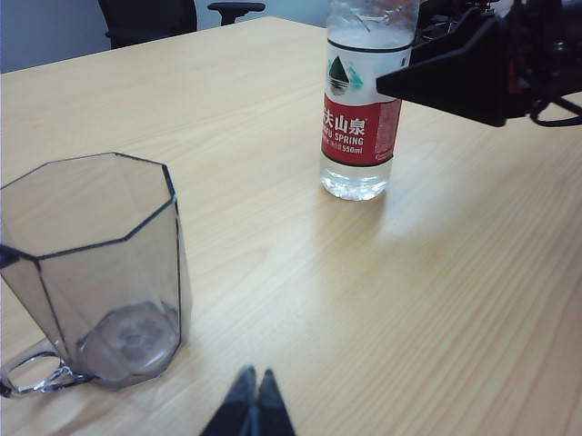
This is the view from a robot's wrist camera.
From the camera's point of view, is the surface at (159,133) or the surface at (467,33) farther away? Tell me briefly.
It would be the surface at (159,133).
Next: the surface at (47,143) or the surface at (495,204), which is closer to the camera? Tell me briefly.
The surface at (495,204) is nearer.
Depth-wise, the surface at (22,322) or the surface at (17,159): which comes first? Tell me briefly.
The nearer one is the surface at (22,322).
